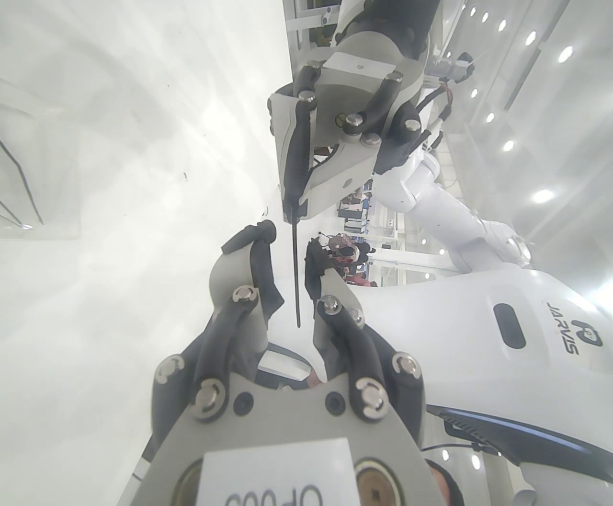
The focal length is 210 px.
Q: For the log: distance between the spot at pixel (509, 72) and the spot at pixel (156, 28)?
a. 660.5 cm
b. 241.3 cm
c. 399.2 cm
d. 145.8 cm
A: a
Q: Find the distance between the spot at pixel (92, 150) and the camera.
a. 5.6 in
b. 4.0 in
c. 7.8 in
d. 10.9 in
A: c
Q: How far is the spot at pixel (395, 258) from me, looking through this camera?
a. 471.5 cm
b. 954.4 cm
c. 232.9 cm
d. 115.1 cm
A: a
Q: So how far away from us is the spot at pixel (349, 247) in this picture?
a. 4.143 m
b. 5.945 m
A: a
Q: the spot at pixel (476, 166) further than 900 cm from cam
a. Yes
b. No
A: b
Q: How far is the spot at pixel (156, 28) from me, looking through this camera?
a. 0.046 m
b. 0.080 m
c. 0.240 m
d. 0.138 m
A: c
